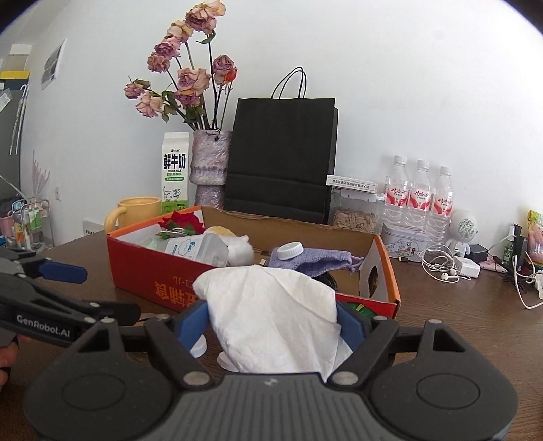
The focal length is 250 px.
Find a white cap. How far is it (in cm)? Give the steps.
Location: (287, 251)
Edges: (277, 255), (302, 246)
Size in pixels = sqrt((302 - 277)^2 + (255 - 246)^2) = 27 px
True size ≈ 2.9 cm
Depth = focal length * true size / size in pixels = 250 * 2.9 / 27 = 26.9 cm
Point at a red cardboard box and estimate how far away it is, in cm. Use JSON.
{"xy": [161, 277], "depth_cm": 24.7}
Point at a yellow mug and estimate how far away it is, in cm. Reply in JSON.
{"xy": [132, 210], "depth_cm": 42.9}
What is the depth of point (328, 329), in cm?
12.5
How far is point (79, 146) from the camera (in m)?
0.964
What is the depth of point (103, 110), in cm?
84.9
